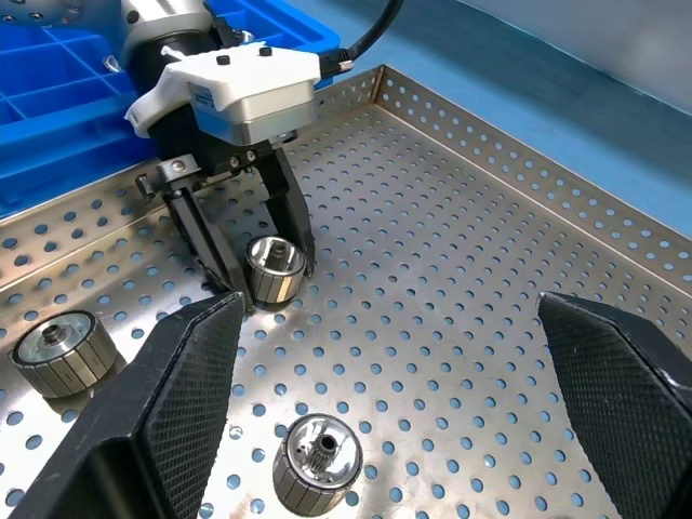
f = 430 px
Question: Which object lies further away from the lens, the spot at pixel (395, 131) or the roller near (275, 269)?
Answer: The spot at pixel (395, 131)

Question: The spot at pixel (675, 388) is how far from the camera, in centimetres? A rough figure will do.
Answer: 6 centimetres

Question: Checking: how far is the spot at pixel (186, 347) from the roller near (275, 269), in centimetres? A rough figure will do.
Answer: 17 centimetres

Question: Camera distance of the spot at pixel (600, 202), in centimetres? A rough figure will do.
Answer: 34 centimetres

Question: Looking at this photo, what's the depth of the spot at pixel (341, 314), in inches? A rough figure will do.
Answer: 10 inches

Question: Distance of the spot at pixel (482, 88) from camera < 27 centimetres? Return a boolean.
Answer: False

